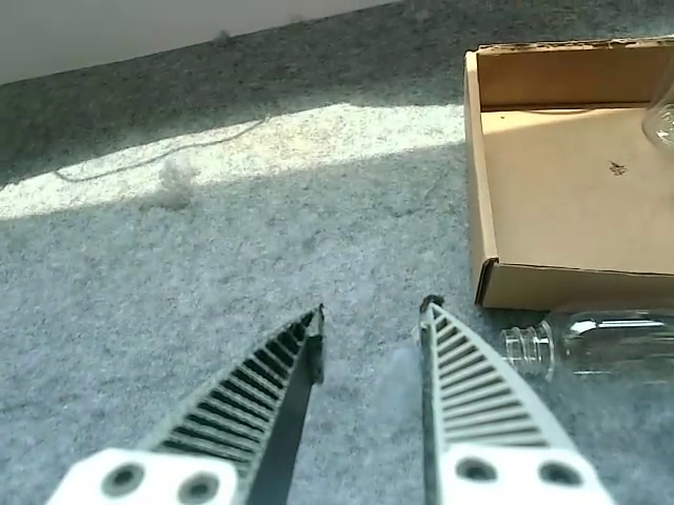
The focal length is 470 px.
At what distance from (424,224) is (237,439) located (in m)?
0.194

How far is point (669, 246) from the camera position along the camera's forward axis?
9.30 inches

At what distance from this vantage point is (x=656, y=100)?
283 millimetres

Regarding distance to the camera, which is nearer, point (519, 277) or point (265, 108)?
point (519, 277)

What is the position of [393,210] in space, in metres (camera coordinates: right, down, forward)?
(0.033, -0.023, 0.272)

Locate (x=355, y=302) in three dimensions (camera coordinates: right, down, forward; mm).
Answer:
(10, 26, 243)

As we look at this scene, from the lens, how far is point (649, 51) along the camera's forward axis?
0.871ft

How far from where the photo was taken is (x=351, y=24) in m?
0.384

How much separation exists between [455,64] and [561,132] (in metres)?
0.095

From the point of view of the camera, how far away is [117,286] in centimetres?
26.8

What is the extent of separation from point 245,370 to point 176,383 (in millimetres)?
139

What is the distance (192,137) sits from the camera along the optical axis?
1.090 feet

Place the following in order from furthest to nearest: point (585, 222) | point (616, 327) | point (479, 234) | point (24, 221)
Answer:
point (24, 221)
point (585, 222)
point (479, 234)
point (616, 327)

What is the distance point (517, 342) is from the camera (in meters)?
0.198

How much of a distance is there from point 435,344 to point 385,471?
0.106m

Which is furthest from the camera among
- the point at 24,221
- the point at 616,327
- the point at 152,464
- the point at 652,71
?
the point at 24,221

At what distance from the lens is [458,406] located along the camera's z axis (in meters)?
0.094

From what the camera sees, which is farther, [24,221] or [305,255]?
[24,221]

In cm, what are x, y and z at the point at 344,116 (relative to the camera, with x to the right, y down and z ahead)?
(0.6, -9.2, 32.4)

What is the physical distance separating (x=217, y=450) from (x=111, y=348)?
0.186m

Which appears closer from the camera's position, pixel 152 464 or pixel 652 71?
pixel 152 464

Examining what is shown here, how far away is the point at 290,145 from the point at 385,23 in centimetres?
14.6

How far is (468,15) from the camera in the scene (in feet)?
1.218
